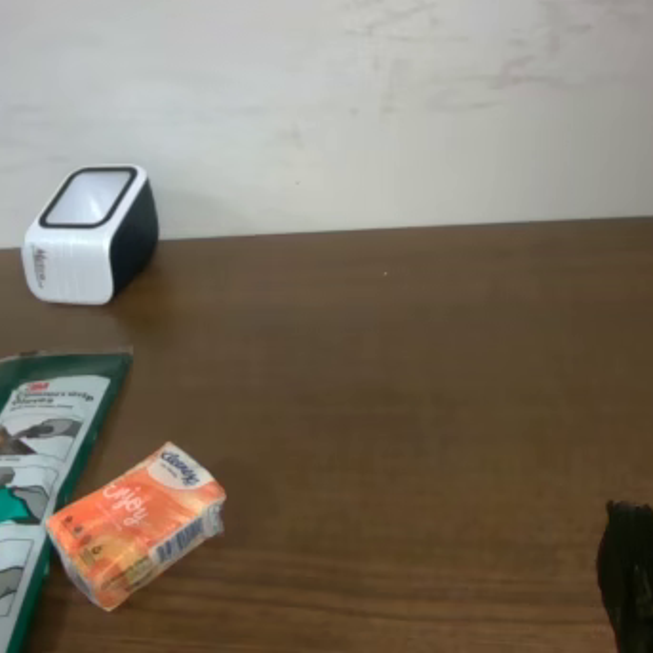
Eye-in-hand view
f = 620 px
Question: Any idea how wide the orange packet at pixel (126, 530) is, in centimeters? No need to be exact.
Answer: 5 cm

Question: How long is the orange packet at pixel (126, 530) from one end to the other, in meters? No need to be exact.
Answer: 0.08 m

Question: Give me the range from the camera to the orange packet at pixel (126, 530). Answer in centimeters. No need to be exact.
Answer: 28 cm

